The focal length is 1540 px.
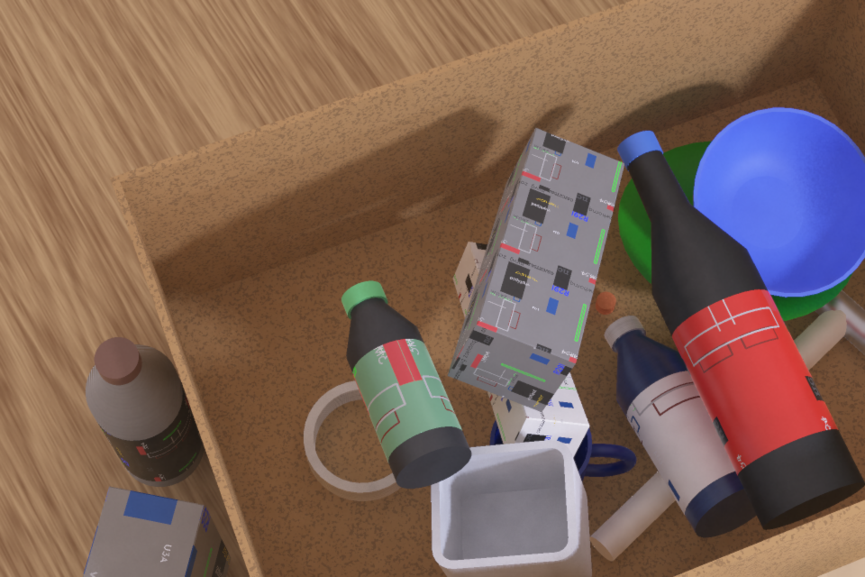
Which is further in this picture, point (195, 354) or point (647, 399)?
point (195, 354)

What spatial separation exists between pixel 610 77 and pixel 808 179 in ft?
0.619

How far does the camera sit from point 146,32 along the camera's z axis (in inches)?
53.98

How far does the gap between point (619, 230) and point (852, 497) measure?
0.906ft

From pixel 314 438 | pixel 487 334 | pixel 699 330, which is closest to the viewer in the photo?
pixel 487 334

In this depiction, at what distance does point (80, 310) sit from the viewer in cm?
126.4

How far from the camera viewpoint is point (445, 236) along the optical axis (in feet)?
4.224

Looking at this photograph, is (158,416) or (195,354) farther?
(195,354)

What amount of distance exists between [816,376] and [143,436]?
0.534 meters

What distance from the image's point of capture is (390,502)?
3.924ft

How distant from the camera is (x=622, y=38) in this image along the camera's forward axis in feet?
3.792

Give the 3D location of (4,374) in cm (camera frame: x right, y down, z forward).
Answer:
(-34.4, 6.9, 124.1)

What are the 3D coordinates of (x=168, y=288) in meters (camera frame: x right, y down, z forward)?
(-0.211, 0.000, 1.235)

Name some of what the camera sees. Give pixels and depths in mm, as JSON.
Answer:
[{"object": "bottle", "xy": [144, 412], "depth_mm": 1072}, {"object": "box", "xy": [538, 272], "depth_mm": 1038}]

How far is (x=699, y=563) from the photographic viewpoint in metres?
1.177

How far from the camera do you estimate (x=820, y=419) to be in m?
1.050

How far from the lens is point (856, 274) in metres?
1.274

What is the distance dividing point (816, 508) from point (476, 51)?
1.694 feet
